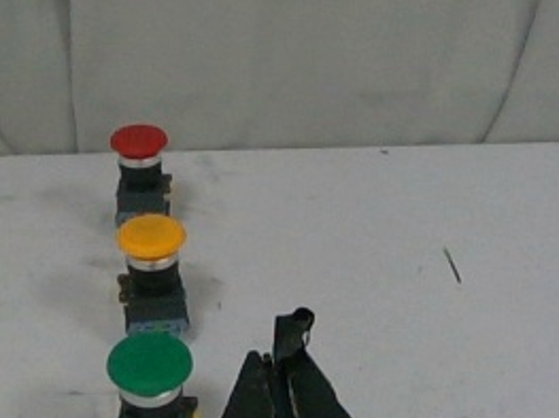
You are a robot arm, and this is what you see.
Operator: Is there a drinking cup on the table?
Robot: No, there isn't.
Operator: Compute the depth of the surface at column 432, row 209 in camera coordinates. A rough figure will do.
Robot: 25 inches
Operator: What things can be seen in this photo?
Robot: Red, yellow and green push buttons on a white surface, a small thin dark sliver, a pale padded-looking backdrop and dark gripper fingers.
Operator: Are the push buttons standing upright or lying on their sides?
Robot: Standing upright.
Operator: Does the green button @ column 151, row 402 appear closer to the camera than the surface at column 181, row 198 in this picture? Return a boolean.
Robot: true
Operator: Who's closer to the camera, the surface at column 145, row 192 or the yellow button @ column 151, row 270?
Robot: the yellow button @ column 151, row 270
